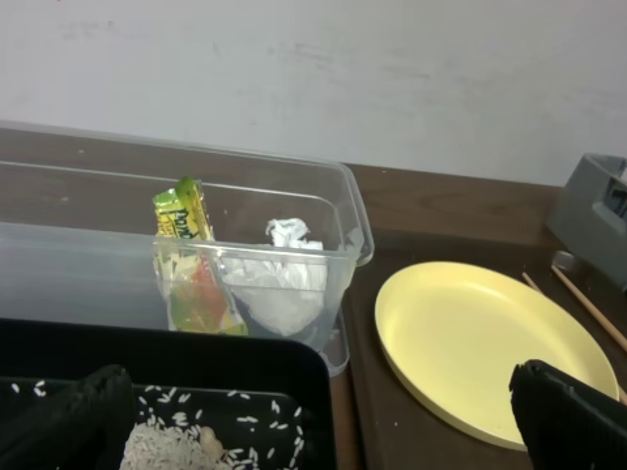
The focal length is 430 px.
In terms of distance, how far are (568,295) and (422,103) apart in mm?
313

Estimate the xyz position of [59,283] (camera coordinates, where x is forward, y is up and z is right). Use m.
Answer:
(0.260, -0.030, -0.155)

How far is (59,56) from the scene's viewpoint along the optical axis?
0.511 m

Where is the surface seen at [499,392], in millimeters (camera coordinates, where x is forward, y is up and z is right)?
(303, -114, 135)

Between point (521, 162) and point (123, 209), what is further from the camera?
point (521, 162)

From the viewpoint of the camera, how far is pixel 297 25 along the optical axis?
519 millimetres

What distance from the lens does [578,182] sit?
0.521 meters

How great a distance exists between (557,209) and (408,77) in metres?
0.263

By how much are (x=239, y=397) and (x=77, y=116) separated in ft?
1.505

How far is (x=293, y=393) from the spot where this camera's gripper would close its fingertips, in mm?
193

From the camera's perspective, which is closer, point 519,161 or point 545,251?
point 545,251

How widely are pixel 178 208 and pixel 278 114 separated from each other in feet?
0.935

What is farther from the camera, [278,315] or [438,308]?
[438,308]

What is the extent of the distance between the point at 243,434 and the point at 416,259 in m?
0.251

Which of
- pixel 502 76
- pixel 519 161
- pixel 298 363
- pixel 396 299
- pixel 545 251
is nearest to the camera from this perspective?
pixel 298 363

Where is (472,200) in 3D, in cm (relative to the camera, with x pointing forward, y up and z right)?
(58.7, 4.8, 22.1)

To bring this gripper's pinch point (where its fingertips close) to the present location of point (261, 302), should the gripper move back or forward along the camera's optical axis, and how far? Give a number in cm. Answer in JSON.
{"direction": "forward", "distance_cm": 18.4}

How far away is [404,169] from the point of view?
25.08 inches

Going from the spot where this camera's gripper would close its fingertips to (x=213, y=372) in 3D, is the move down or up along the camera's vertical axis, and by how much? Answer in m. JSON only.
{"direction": "down", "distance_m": 0.053}

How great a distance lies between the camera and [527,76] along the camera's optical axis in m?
0.579

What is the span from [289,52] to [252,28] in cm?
5.2

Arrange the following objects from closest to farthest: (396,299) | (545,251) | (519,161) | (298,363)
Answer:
(298,363), (396,299), (545,251), (519,161)

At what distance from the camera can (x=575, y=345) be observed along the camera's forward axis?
34.2 cm

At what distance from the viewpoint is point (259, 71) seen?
54.3cm

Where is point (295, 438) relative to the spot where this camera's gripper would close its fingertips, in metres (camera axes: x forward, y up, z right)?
(0.159, -0.088, -0.011)

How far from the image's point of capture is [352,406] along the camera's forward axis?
0.904 feet

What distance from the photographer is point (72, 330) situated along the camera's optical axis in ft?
0.814
